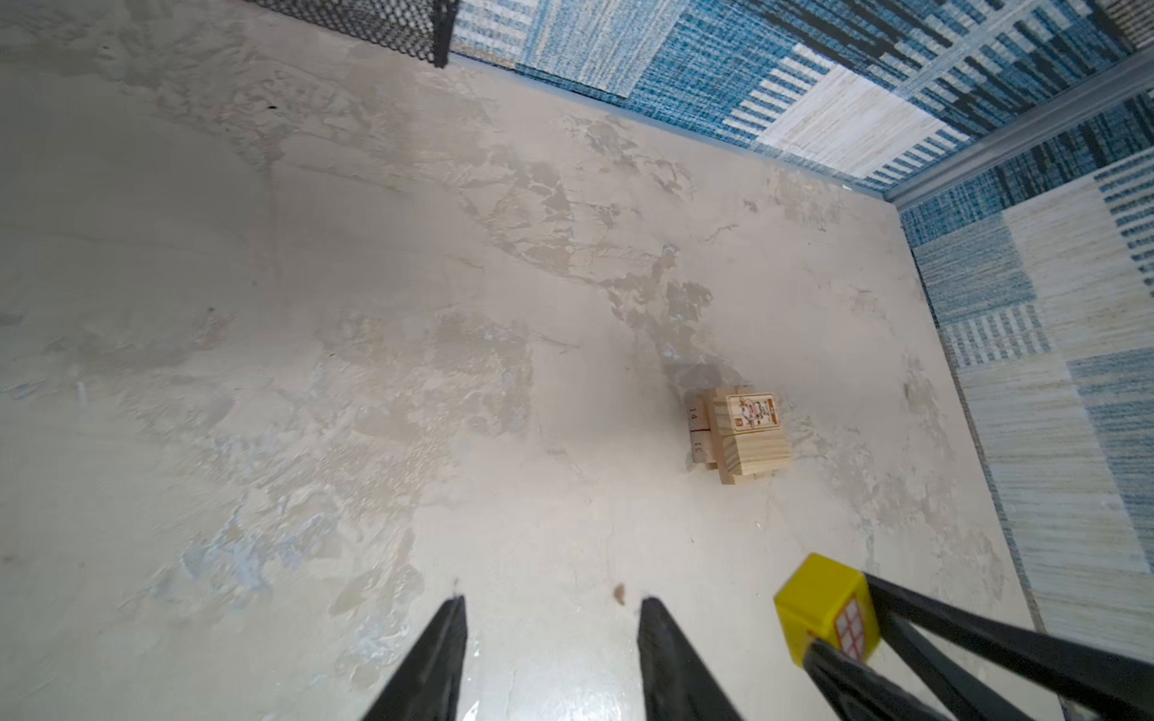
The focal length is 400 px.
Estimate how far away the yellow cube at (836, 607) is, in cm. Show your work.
True size ~ 3.3 cm
Edges: (781, 622), (870, 599)
Size in pixels = sqrt((870 - 781)**2 + (622 - 599)**2) = 92 px
Depth = focal length * true size / size in pixels = 400 * 3.3 / 92 = 14.3 cm
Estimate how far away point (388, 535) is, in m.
0.240
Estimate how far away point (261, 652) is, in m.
0.204
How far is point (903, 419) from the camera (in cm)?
51.1
